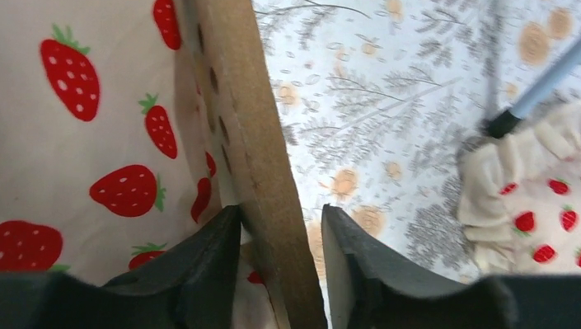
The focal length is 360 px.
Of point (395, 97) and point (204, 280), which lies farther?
point (395, 97)

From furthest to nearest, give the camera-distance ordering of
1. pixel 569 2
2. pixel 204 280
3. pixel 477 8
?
pixel 569 2
pixel 477 8
pixel 204 280

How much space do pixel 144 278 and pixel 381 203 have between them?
241 millimetres

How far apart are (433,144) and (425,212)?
5.8 cm

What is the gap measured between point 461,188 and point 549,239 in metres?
0.074

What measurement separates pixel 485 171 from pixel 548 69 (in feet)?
0.290

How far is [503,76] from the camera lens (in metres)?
0.323

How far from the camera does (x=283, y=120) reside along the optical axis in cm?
25.9

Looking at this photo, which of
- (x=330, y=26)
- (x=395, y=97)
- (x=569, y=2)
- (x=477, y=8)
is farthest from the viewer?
(x=569, y=2)

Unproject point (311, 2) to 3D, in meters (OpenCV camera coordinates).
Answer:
(0.015, -0.120, 0.262)

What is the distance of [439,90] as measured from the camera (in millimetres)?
302

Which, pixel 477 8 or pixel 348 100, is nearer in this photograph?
pixel 348 100

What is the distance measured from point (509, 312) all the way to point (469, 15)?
34.0 cm

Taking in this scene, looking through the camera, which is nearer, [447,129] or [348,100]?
[348,100]

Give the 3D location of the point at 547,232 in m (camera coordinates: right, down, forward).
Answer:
(0.200, 0.053, 0.272)

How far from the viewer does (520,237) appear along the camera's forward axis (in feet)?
0.921

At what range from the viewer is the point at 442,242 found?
0.310m

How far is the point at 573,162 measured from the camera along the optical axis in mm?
301

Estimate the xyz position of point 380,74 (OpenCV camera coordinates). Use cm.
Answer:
(7.2, -7.1, 28.3)

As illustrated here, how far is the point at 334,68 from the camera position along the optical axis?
0.270m

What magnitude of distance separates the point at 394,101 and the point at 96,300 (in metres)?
0.278

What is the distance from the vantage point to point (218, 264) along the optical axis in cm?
8.7
